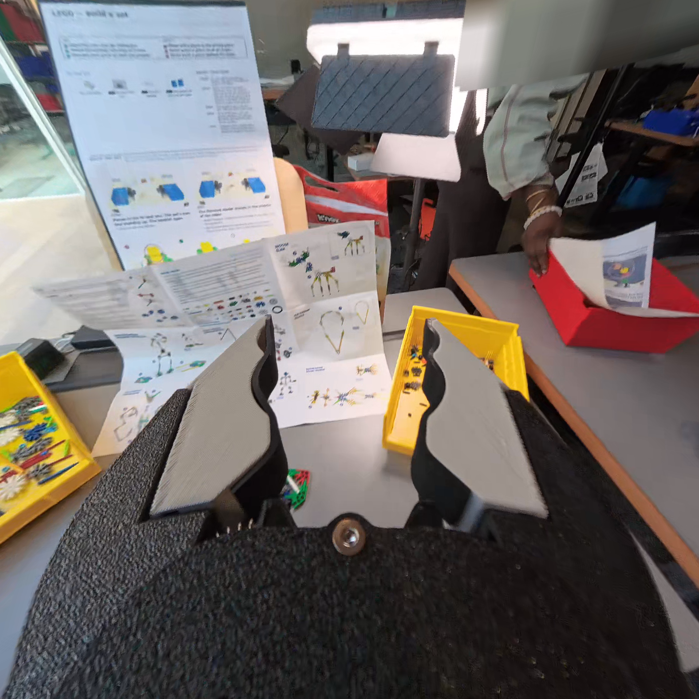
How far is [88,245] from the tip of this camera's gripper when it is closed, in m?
3.283

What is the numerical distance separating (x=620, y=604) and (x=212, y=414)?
92 millimetres

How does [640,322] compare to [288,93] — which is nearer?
[288,93]

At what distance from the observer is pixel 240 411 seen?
83 mm

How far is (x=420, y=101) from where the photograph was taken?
320 millimetres

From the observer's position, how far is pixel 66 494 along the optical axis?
454mm

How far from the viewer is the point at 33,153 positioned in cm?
427.3

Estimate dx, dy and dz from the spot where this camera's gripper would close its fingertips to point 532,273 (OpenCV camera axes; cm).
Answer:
(46.0, -17.7, 58.5)

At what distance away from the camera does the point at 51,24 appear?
41.3 cm

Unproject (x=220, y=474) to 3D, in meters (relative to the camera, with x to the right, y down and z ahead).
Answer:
(-0.029, 0.028, 0.066)

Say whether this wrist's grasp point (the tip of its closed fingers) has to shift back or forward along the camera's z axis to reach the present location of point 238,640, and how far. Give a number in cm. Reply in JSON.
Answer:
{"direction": "back", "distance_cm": 11.2}

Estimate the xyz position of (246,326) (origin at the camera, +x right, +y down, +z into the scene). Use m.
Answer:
(-0.208, -0.046, 0.593)

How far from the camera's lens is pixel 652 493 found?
406 millimetres

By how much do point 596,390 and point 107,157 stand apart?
0.891 metres

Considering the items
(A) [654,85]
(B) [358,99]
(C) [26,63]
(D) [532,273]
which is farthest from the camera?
(C) [26,63]

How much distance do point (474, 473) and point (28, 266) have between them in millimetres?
3371

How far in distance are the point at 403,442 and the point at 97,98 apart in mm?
695

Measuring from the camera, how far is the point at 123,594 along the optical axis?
4.8cm

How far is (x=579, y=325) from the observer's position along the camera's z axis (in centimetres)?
55.1

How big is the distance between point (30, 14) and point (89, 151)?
4323 mm

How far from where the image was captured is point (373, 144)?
1818 millimetres

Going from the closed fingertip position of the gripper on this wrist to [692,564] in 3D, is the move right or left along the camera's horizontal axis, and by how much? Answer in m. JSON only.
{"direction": "right", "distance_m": 0.423}

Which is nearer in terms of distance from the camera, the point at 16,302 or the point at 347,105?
the point at 347,105

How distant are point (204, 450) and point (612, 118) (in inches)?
147.67

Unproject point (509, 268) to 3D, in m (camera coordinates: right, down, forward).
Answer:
(0.434, -0.219, 0.795)

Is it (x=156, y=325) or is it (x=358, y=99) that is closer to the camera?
(x=358, y=99)

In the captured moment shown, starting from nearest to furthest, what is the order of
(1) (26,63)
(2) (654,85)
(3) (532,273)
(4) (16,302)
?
(3) (532,273), (4) (16,302), (2) (654,85), (1) (26,63)
